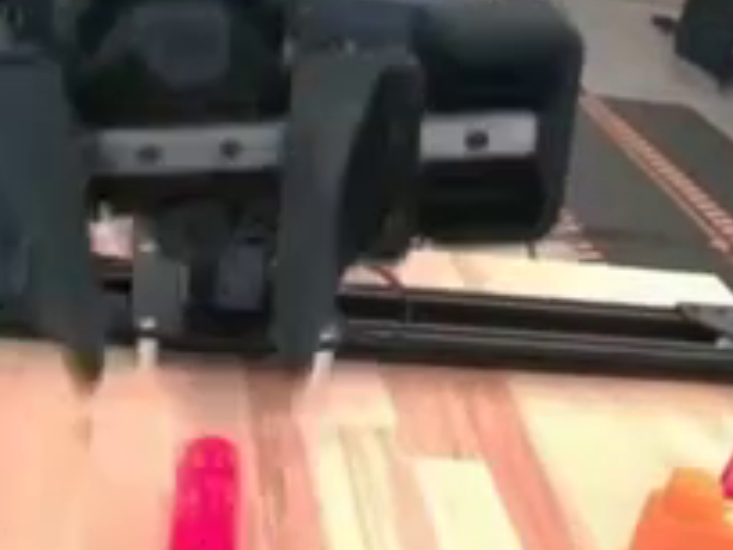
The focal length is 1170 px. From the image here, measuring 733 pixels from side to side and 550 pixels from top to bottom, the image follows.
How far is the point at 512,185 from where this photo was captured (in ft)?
0.987

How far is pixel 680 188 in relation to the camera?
12.602ft

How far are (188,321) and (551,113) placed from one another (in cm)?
43.8

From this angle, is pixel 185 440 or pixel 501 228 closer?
pixel 501 228

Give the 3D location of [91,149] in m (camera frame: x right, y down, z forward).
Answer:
(-0.067, -0.030, 0.287)

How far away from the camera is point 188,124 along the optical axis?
28.7cm

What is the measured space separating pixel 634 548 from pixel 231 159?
38.4cm

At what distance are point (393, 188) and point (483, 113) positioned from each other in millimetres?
31

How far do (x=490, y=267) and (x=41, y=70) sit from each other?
0.636 metres

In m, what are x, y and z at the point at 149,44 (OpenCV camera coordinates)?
(-0.052, -0.054, 0.283)

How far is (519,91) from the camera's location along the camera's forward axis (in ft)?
0.954

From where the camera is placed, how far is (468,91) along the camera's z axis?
28.9 centimetres

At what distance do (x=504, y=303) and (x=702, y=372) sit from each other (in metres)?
0.140

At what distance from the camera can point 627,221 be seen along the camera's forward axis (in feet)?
11.426

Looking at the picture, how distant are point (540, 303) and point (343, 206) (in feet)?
1.897

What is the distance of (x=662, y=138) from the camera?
429.1 centimetres

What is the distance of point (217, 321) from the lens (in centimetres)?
70.6

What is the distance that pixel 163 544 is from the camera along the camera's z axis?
53.7 centimetres

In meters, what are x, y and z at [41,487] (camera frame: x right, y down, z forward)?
(-0.162, 0.105, 0.562)
